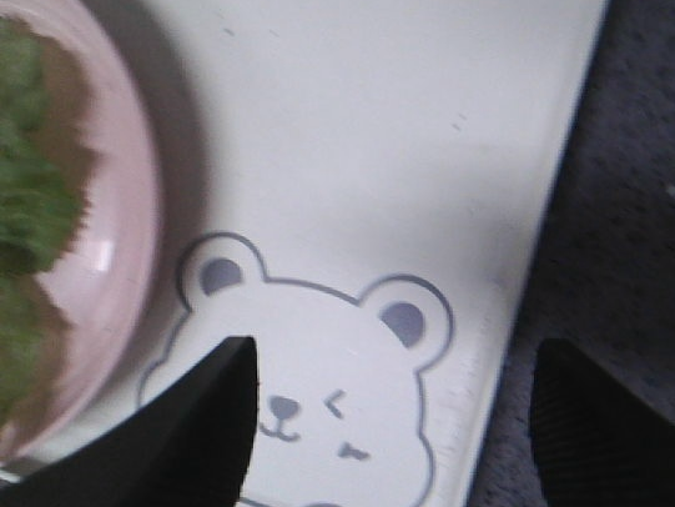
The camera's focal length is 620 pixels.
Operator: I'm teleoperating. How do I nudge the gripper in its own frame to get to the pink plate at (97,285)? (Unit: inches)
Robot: Left by 4.5 inches, down by 1.3 inches and forward by 4.5 inches
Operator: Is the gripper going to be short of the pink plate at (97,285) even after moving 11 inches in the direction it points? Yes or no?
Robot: No
